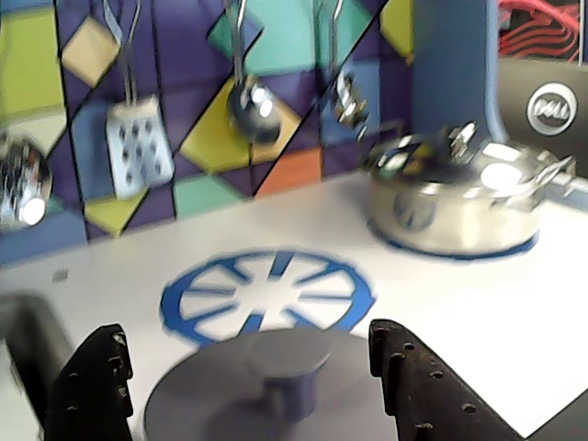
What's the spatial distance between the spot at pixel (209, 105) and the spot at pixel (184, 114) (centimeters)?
1.9 centimeters
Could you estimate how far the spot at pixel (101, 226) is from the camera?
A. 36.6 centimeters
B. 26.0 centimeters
A
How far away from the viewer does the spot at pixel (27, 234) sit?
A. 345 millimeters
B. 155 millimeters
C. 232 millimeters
A
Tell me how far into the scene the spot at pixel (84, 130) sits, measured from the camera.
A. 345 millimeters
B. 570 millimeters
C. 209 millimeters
A
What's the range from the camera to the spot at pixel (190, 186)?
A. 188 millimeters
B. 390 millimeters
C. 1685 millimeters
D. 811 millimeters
B
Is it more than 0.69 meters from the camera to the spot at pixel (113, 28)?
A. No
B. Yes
A
